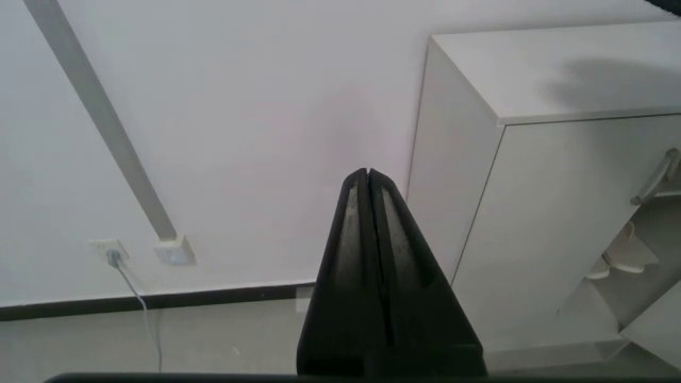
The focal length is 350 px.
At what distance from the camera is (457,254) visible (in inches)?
21.83

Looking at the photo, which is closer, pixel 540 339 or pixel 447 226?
pixel 447 226

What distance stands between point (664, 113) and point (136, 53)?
752 mm

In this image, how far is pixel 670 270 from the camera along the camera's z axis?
73.7cm

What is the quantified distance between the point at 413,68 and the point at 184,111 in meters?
0.436

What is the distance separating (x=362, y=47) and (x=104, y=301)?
3.447ft

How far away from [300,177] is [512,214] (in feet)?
1.497

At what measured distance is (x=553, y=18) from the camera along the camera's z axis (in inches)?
23.72

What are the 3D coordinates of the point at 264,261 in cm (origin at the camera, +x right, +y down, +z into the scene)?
(-21.0, 18.7, 98.8)

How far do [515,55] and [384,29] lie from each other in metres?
0.220

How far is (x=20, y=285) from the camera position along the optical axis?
3.241 feet

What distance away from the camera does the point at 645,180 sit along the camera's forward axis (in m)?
0.471

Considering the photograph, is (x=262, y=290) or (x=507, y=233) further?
(x=262, y=290)

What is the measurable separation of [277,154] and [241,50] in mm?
222

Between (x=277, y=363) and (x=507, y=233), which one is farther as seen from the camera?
(x=277, y=363)

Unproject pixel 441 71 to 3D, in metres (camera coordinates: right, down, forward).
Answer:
(0.162, -0.196, 0.553)

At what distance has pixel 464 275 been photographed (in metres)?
0.571

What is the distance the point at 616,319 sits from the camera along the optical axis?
0.884m

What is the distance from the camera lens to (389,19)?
0.585m

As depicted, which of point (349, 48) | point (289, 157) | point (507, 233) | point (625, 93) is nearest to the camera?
point (625, 93)

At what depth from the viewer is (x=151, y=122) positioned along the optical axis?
673 millimetres

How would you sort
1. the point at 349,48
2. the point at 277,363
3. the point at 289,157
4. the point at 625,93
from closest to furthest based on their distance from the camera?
1. the point at 625,93
2. the point at 349,48
3. the point at 289,157
4. the point at 277,363

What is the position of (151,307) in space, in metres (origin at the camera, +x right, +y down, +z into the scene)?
(-0.586, 0.355, 1.087)
